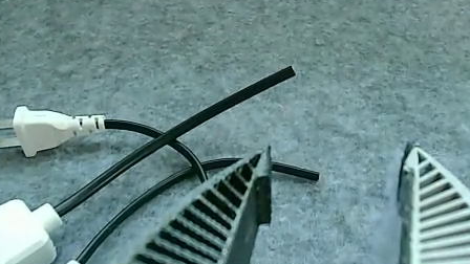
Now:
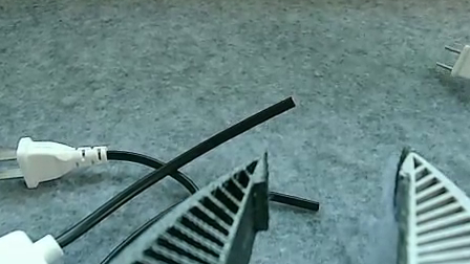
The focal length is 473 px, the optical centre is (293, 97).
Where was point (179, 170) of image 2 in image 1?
[178, 139]
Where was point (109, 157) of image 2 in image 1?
[107, 126]
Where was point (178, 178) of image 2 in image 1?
[177, 148]
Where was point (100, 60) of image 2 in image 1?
[97, 27]
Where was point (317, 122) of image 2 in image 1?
[318, 91]
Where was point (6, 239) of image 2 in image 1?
[5, 207]
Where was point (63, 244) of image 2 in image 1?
[62, 213]
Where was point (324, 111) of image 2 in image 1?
[325, 80]
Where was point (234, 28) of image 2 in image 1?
out of view
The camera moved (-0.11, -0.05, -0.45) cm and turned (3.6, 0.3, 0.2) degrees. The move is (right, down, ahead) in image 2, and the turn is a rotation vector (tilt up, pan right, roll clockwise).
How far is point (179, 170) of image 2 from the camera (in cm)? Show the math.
In image 1: (178, 139)
Lens distortion: small
With the camera's turn undone = (178, 139) rotated by (-3.6, -0.3, -0.2) degrees = (175, 170)
Parallax in x = 175 − 179 = -4 px, too small to triangulate
Estimated depth ≈ 25.0 cm
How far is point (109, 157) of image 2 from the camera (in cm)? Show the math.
In image 1: (107, 126)
Lens distortion: small
With the camera's turn undone = (107, 126) rotated by (-3.6, -0.3, -0.2) degrees = (103, 157)
Parallax in x = 103 − 109 = -6 px, too small to triangulate
Estimated depth ≈ 24.1 cm
